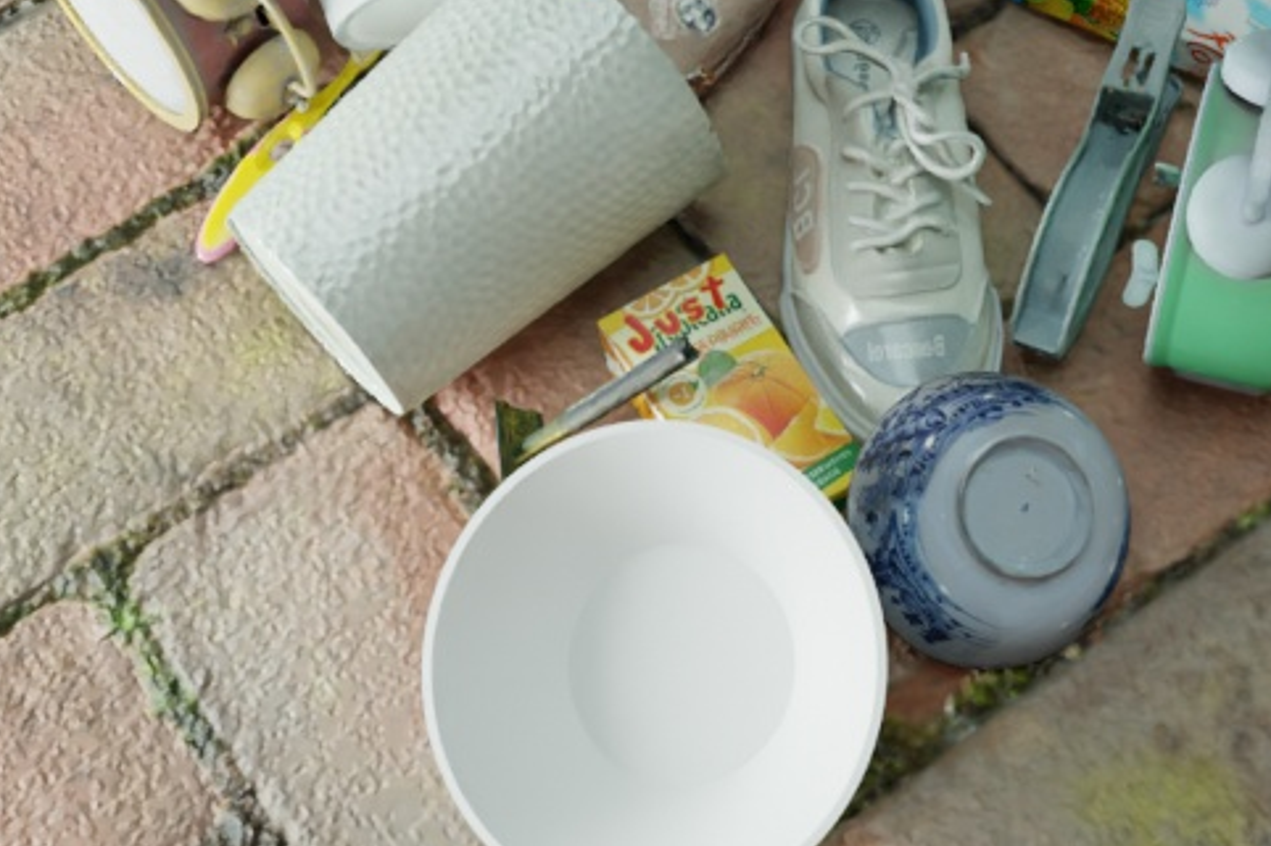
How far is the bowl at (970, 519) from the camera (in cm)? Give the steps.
Opposite edges: (987, 372), (987, 669)
Actual span across the view ≈ 11.1 cm
Span in pixels = 669 − 372 = 297 px
Focal length ≈ 2420 px
Distance = focal length × actual span / span in pixels = 2420 × 11.1 / 297 = 90.4 cm
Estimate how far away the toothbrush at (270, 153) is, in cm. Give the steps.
Opposite edges: (358, 54), (200, 263)
Actual span across the view ≈ 11.4 cm
Span in pixels = √((358 − 200)² + (263 − 54)²) = 262 px
Distance = focal length × actual span / span in pixels = 2420 × 11.4 / 262 = 105.3 cm
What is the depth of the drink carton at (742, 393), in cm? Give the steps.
Opposite edges: (680, 274), (836, 500)
Actual span across the view ≈ 10.8 cm
Span in pixels = √((836 − 680)² + (500 − 274)²) = 275 px
Distance = focal length × actual span / span in pixels = 2420 × 10.8 / 275 = 95.0 cm
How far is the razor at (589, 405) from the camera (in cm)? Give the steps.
Opposite edges: (498, 466), (697, 347)
Actual span across the view ≈ 9.0 cm
Span in pixels = √((697 − 498)² + (466 − 347)²) = 232 px
Distance = focal length × actual span / span in pixels = 2420 × 9.0 / 232 = 93.9 cm
